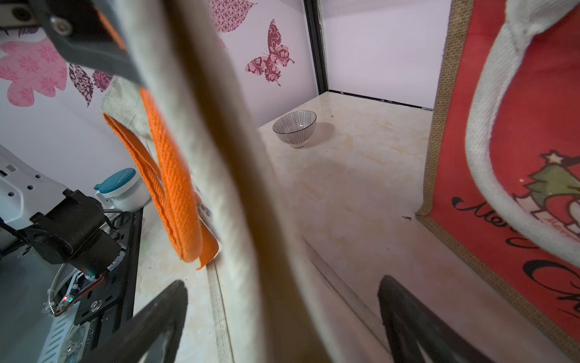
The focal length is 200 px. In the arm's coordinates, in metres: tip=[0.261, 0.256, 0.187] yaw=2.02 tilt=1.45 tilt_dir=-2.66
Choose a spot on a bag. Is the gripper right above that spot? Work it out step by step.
Bag: at (512, 161)
Going straight down, the gripper lands: below the picture
Gap right in the picture ≈ 0.194 m
Gap up in the picture ≈ 0.103 m
Picture right, in the arm's axes = (cos(yaw), sin(yaw)) = (cos(2.02), sin(2.02)) = (-0.434, 0.901)
Picture up, in the arm's axes = (-sin(yaw), cos(yaw)) = (-0.901, -0.434)
Move = gap right · picture right + gap up · picture up = 0.194 · (-0.434, 0.901) + 0.103 · (-0.901, -0.434) = (-0.177, 0.130) m
Goal = tip + move = (0.261, 0.256) + (-0.177, 0.130) = (0.084, 0.386) m
Length of the move = √((-0.177)² + 0.130²) = 0.220 m
Lined up (within 0.02 m)? 0.220 ≥ 0.02, so no
